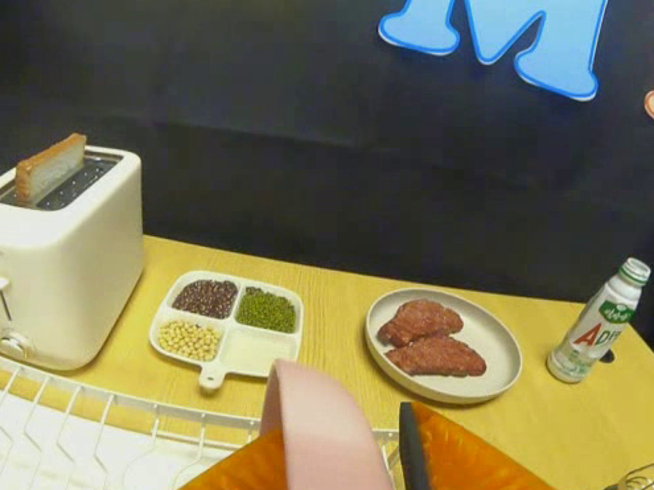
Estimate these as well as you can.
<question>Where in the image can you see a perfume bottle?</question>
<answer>No perfume bottle in view, so I can't say.</answer>
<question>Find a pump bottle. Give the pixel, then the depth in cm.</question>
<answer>This photo doesn't show any pump bottle.</answer>
<question>What's the camera depth reading for the spot at pixel column 290, row 256?</question>
<answer>68.9 centimeters</answer>
